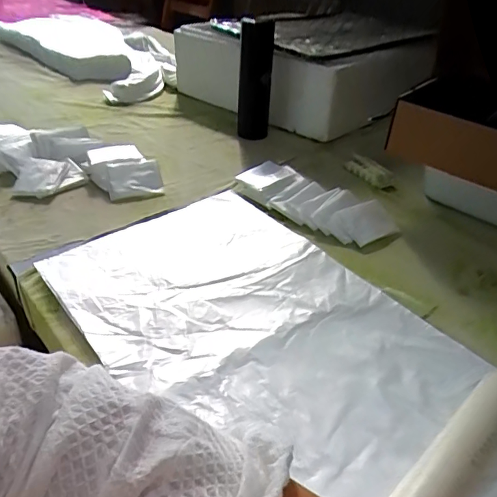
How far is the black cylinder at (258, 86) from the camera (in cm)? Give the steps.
Edge pixels: (258, 20), (253, 140)
True span ≈ 24.9 cm
Span in pixels = √((258 − 253)² + (140 − 20)²) = 120 px
Focal length ≈ 440 px
Depth = focal length × true span ÷ span in pixels = 440 × 24.9 ÷ 120 = 91.3 cm
